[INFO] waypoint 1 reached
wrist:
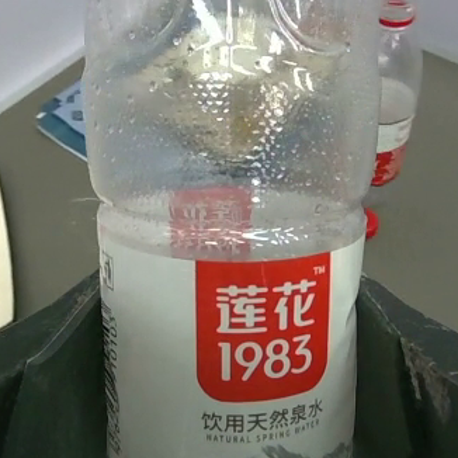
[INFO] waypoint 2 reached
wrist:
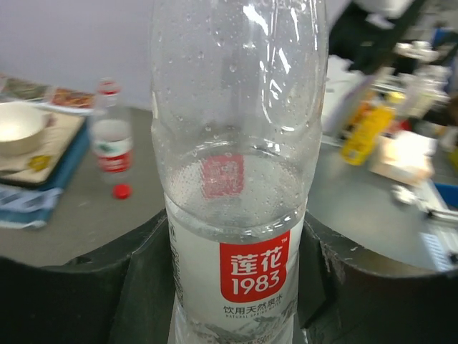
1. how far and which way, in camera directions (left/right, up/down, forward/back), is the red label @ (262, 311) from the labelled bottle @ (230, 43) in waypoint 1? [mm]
Right: 5 mm, down: 40 mm, forward: 2 mm
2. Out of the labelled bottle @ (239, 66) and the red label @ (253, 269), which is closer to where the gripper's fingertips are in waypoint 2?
The red label
